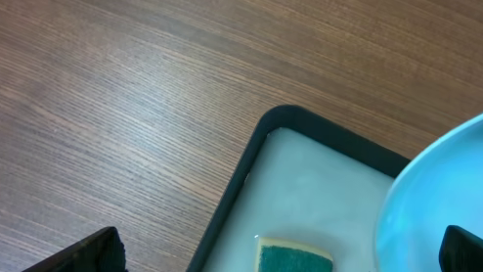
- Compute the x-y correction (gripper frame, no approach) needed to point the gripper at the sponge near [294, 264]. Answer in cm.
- right: 0.9 cm; down: 11.1 cm
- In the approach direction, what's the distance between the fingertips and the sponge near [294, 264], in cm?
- 8.9 cm
